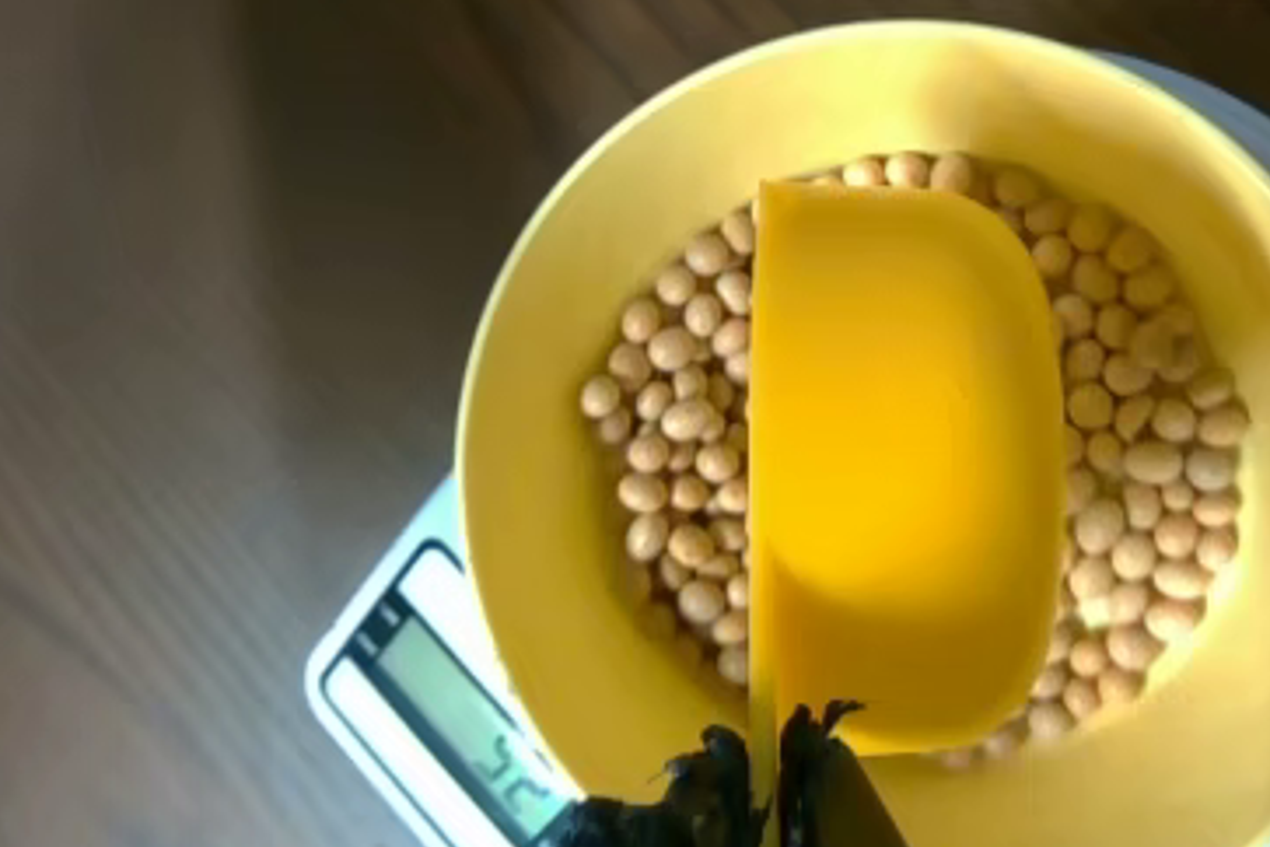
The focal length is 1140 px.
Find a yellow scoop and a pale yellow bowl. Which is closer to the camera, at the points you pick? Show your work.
Yellow scoop: pixel (904, 509), depth: about 11.0 cm
Pale yellow bowl: pixel (1082, 838), depth: about 15.4 cm
Comparison: 11.0 < 15.4
Closer to the camera: yellow scoop
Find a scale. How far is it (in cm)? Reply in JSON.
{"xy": [414, 705], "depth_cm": 24.7}
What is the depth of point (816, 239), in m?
0.116
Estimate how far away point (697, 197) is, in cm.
16.2
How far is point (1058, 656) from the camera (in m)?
0.173
